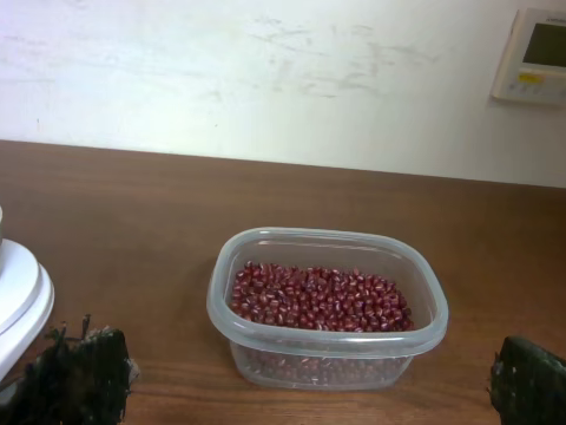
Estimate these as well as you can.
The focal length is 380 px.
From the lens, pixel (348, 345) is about 22 cm away.
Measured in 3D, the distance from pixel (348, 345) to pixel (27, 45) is 59 cm.
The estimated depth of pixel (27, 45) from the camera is 55 cm.
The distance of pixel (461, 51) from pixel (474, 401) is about 47 cm.
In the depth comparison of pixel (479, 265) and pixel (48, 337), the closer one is pixel (48, 337).
